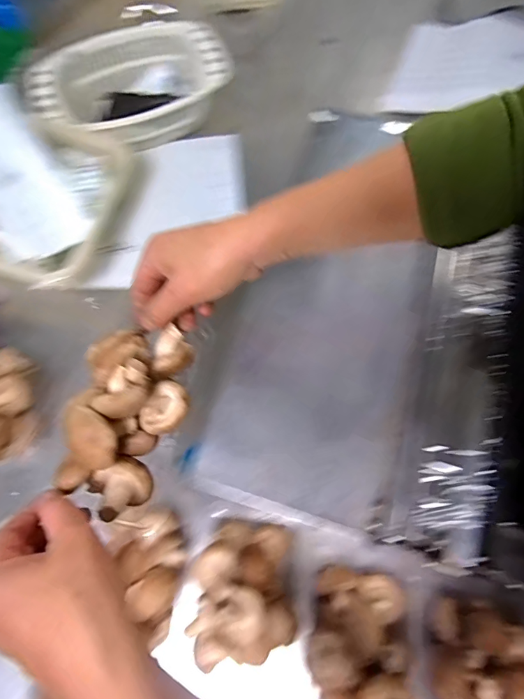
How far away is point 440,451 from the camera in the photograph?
373mm

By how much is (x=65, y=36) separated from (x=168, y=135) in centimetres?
34.0

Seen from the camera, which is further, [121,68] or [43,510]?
[121,68]

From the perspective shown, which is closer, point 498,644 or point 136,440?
point 136,440

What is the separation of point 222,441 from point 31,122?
1.950 ft

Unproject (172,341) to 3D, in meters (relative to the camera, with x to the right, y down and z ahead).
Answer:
(-0.077, -0.007, 0.351)

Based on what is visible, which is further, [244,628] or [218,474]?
[244,628]

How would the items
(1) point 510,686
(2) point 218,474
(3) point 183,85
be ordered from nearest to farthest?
1. (2) point 218,474
2. (1) point 510,686
3. (3) point 183,85

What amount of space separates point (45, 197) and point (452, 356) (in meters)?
0.593

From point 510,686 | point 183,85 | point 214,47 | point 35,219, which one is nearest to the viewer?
point 510,686

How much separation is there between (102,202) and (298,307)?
390 mm

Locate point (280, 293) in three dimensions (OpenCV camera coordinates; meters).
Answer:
(0.019, -0.057, 0.410)

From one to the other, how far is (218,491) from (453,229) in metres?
0.298

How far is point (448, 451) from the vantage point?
14.65 inches

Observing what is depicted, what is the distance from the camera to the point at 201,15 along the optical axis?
0.806 m

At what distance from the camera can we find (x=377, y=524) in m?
0.354

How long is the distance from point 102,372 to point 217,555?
278 mm

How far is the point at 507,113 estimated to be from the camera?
10.47 inches

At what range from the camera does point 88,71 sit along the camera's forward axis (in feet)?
2.358

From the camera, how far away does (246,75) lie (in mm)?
801

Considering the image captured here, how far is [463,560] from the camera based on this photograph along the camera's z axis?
0.344 m

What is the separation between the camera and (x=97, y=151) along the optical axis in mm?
635

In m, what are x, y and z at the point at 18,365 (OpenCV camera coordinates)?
(-0.333, 0.022, 0.560)
